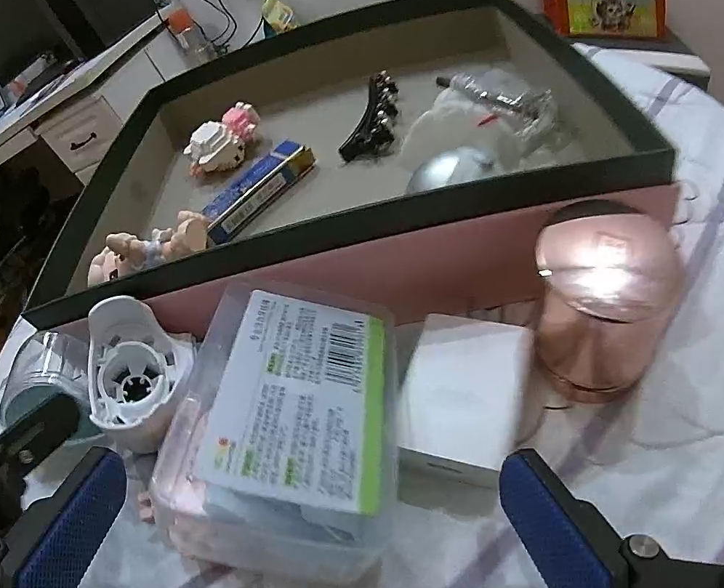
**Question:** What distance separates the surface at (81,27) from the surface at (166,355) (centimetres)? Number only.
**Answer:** 130.8

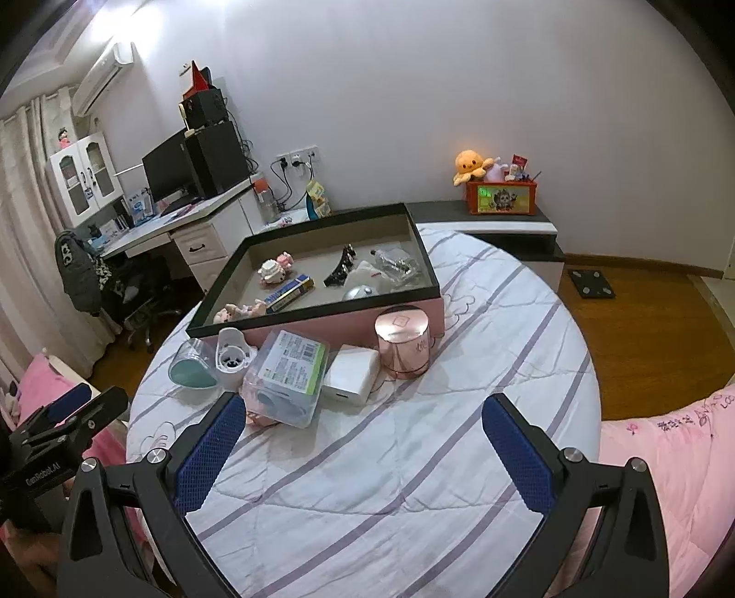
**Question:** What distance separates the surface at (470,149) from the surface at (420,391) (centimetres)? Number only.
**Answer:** 135.0

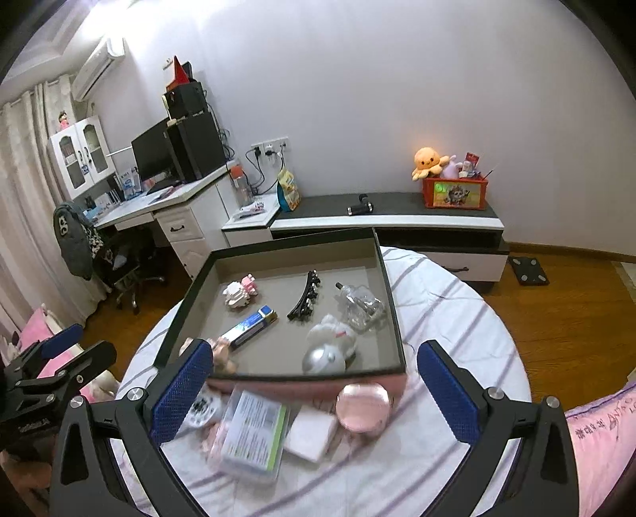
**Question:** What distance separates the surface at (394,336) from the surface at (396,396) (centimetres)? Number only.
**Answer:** 6.3

